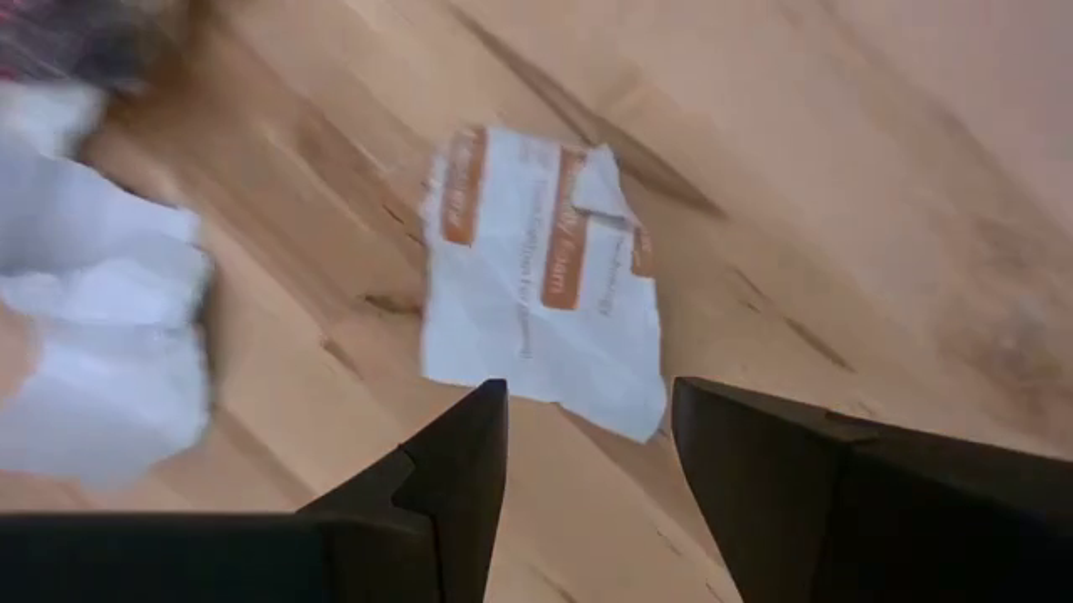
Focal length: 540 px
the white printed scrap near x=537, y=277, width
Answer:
2.7 inches
